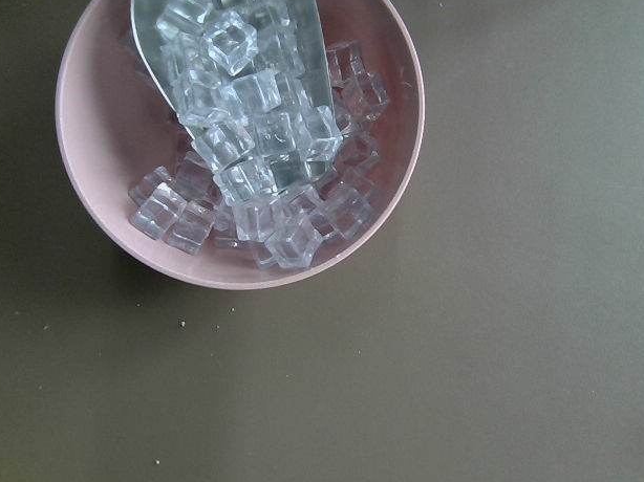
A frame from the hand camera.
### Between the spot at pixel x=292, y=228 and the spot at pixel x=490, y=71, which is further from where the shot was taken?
The spot at pixel x=490, y=71, it's more distant.

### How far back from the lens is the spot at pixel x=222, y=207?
Its depth is about 11.7in.

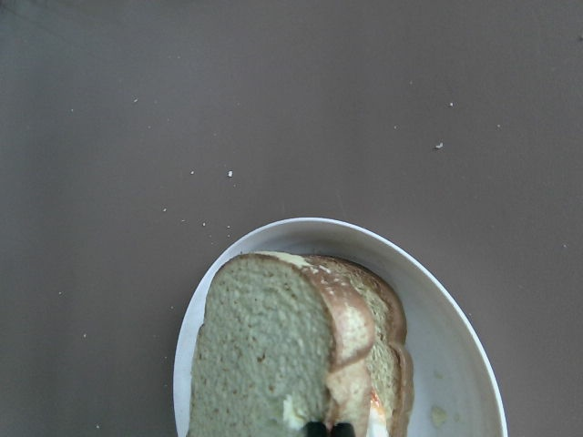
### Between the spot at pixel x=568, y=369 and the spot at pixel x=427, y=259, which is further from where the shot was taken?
The spot at pixel x=427, y=259, it's more distant.

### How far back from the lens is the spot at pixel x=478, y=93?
Its depth is about 8.3in.

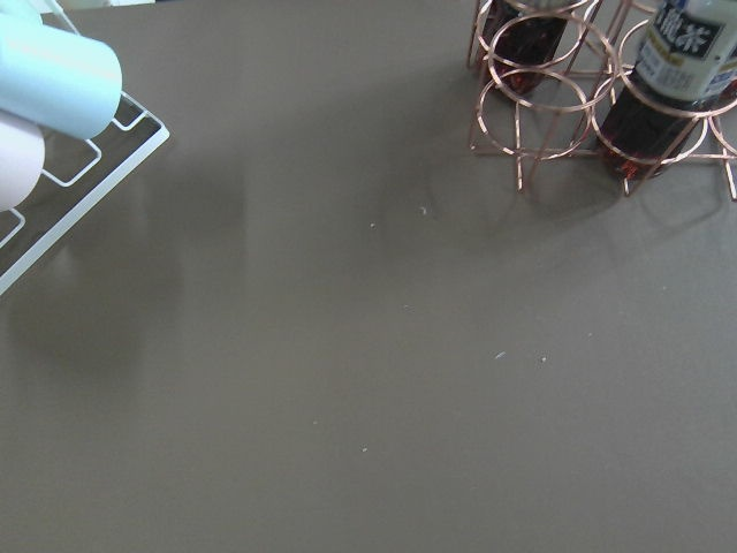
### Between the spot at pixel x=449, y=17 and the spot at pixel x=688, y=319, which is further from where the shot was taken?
The spot at pixel x=449, y=17, it's more distant.

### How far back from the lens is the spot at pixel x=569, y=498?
Its depth is about 14.8in.

